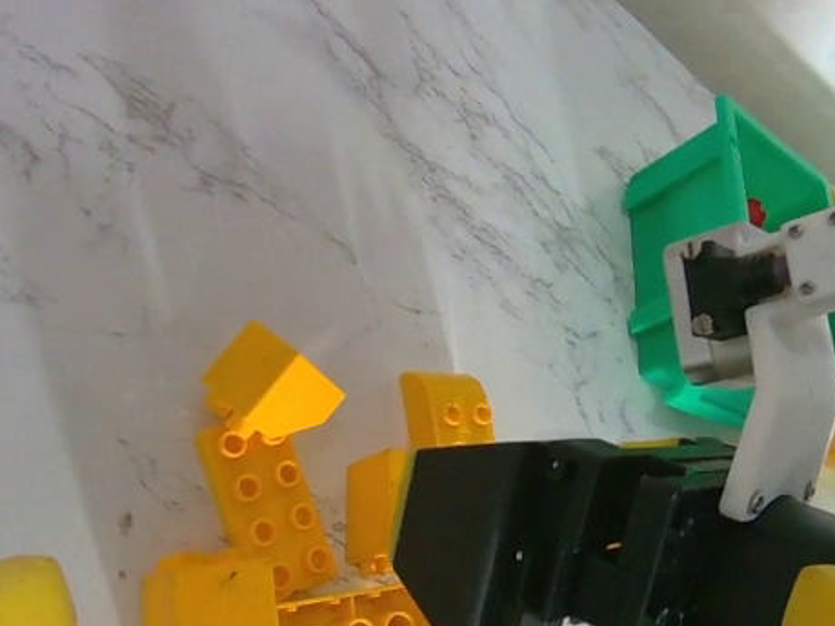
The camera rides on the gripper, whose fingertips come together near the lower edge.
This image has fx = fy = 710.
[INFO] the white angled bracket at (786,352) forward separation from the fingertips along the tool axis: 8.5cm.
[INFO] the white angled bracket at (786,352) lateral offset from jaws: Right by 8.6cm.
